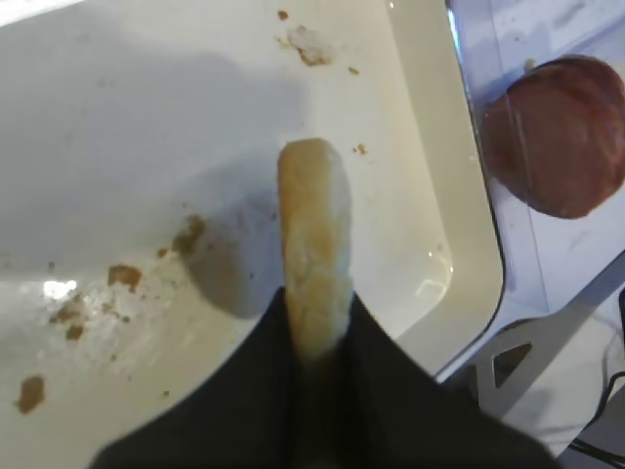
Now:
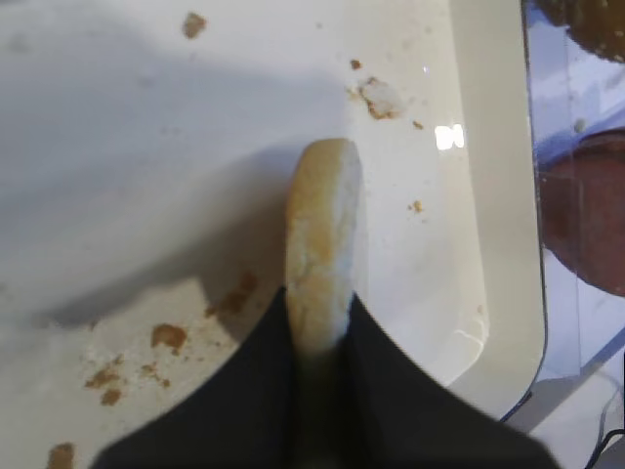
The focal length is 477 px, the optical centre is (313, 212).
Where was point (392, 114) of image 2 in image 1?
[324, 60]
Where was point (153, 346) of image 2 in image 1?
[110, 285]
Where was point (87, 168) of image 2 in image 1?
[26, 121]
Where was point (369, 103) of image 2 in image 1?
[300, 50]
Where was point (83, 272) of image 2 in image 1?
[34, 217]
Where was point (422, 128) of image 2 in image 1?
[358, 73]
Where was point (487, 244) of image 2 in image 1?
[439, 184]
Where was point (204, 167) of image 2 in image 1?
[139, 117]
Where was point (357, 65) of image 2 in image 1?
[285, 16]
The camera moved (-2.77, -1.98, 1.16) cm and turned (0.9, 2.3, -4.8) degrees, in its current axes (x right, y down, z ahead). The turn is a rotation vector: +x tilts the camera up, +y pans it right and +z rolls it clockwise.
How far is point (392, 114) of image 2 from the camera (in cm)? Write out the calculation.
Same point in image 1: (324, 60)
Lens distortion: small
With the camera's turn undone = (324, 60) rotated by (-0.9, -2.3, 4.8) degrees = (317, 69)
Disparity in x = 317 - 392 = -75 px
Pixels from centre = 317 - 313 = 4 px
Depth = (focal length × move right - pixels from centre × move ahead) / disparity = (477 × (-2.77) - 4 × 1.16) / (-75) = (-1321.29 - 4.64) / (-75) = -1325.93 / (-75) = 17.7 cm
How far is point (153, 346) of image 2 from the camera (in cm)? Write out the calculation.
Same point in image 1: (110, 285)
Lens distortion: small
With the camera's turn undone = (110, 285) rotated by (-0.9, -2.3, 4.8) degrees = (81, 276)
Disparity in x = 81 - 153 = -72 px
Pixels from centre = 81 - 313 = -232 px
Depth = (focal length × move right - pixels from centre × move ahead) / disparity = (477 × (-2.77) - (-232) × 1.16) / (-72) = (-1321.29 - (-269.12)) / (-72) = -1052.17 / (-72) = 14.6 cm
